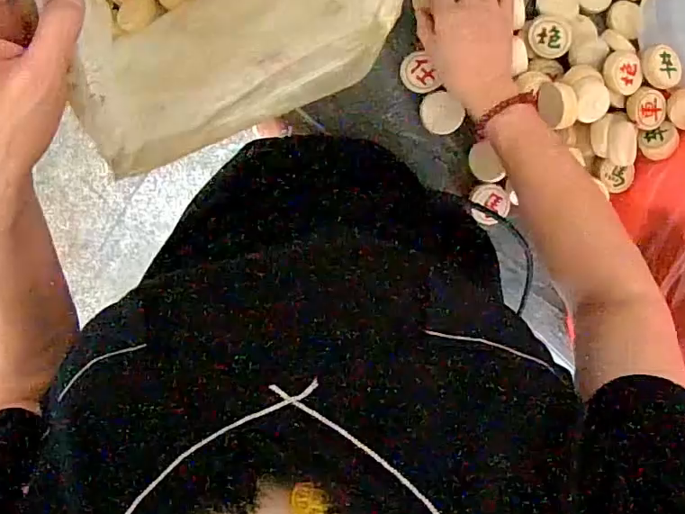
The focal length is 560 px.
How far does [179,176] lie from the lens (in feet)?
4.430

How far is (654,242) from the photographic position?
0.447m

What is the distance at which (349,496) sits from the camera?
17.2cm

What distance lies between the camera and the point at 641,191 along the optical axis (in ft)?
1.564

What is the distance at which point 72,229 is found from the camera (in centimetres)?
143.5

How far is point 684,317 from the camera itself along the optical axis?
411 mm

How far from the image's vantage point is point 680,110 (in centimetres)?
44.6
